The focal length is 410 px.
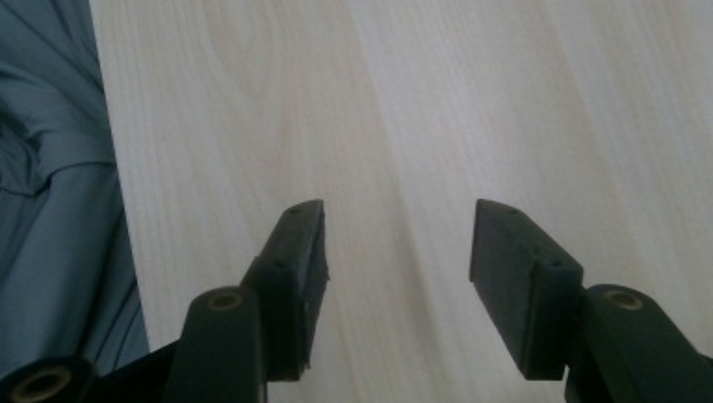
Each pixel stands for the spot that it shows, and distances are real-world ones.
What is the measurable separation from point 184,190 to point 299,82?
0.212ft

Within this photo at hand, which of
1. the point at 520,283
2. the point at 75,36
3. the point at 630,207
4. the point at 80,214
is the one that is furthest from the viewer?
the point at 75,36

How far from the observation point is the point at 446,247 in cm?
15.6

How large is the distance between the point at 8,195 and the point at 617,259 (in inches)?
11.02

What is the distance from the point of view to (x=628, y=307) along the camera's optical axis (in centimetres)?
6.5

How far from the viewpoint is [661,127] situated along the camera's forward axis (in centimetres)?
15.9

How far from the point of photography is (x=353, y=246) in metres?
0.158

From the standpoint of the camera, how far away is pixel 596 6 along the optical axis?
0.554 feet

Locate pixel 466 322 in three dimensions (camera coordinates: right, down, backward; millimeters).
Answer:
(42, 46, -151)

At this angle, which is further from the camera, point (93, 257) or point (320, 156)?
point (93, 257)

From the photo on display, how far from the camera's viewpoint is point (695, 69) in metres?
0.163

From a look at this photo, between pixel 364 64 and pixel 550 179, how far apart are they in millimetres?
89

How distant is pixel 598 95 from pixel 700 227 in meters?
0.064

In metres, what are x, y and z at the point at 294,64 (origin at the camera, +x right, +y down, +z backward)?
(-0.026, -0.058, -0.171)

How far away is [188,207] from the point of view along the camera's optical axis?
6.44 inches

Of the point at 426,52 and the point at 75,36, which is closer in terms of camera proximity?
the point at 426,52

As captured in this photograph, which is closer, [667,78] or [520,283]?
[520,283]

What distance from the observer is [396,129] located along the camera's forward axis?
0.540 ft

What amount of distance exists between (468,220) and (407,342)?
0.052 metres

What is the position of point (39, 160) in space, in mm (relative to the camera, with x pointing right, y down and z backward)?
(-158, -20, -203)

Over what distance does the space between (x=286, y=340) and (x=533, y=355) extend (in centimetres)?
4.5

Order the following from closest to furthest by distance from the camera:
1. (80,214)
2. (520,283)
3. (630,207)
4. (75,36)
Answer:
(520,283) < (630,207) < (80,214) < (75,36)

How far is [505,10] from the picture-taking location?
0.559ft
